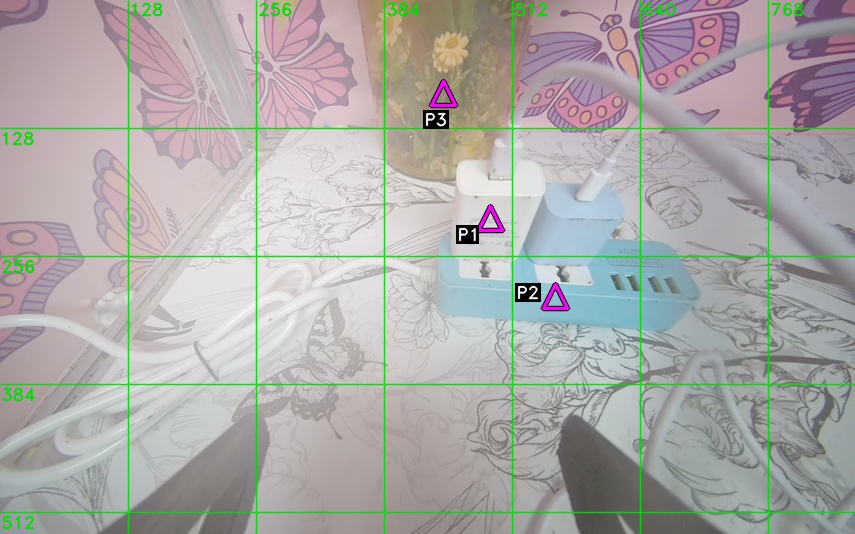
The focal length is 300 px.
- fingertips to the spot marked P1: 0.116 meters
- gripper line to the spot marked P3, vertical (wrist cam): 0.093 meters up
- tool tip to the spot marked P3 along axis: 0.225 meters
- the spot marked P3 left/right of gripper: Right
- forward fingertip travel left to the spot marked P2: 0.097 meters
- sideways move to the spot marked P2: 0.090 meters right
